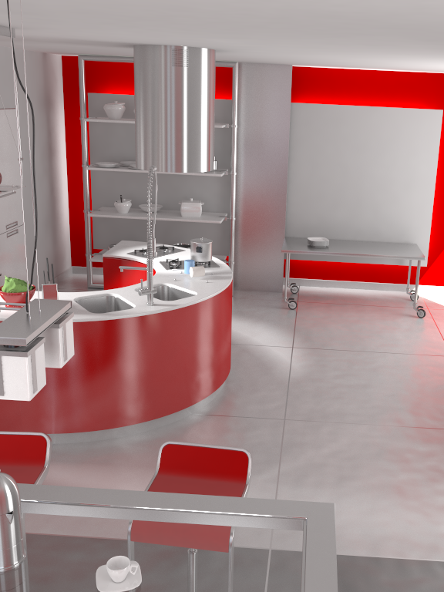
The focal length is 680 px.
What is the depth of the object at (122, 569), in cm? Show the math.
Opposite edges: (105, 565), (137, 565)
Actual size ≈ 8.5 cm
Size in pixels = 137 − 105 = 32 px
Depth = focal length × actual size / size in pixels = 680 × 8.5 / 32 = 180.6 cm
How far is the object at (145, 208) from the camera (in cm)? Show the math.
Opposite edges: (139, 208), (162, 206)
Actual size ≈ 26.6 cm
Size in pixels = √((162 − 139)² + (208 − 206)²) = 23 px
Depth = focal length × actual size / size in pixels = 680 × 26.6 / 23 = 786.4 cm
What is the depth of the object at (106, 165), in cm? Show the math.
Opposite edges: (95, 164), (119, 165)
Actual size ≈ 26.1 cm
Size in pixels = √((119 − 95)² + (165 − 164)²) = 24 px
Depth = focal length × actual size / size in pixels = 680 × 26.1 / 24 = 739.5 cm
